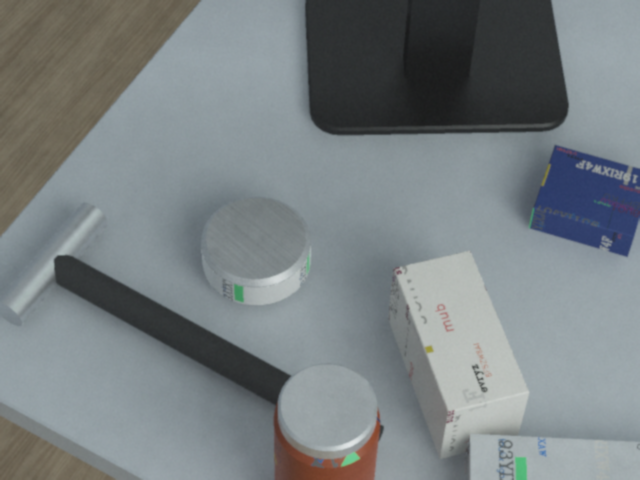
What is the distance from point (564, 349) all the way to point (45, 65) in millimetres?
1587

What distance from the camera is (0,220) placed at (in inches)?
94.53

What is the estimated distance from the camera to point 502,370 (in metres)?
1.088

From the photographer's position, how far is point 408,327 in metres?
1.131

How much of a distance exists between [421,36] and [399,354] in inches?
10.86

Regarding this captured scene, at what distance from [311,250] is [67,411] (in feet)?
0.761

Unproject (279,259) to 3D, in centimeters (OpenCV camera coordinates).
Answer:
(-3.1, 1.5, 118.3)

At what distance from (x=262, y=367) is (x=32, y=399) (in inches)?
6.82

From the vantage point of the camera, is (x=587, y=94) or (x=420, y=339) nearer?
(x=420, y=339)

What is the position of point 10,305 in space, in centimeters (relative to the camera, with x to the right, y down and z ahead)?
(-23.3, 4.9, 116.5)

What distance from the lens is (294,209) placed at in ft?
3.984

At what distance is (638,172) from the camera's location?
1.245 m

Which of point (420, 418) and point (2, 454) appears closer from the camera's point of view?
point (420, 418)

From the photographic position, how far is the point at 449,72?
51.88 inches

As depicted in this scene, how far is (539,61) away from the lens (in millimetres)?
1336

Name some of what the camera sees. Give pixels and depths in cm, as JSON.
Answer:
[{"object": "jar", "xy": [326, 426], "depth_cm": 98.4}, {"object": "can", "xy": [256, 251], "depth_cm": 118.7}]

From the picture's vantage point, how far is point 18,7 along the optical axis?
265.8cm

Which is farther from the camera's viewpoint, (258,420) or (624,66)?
(624,66)
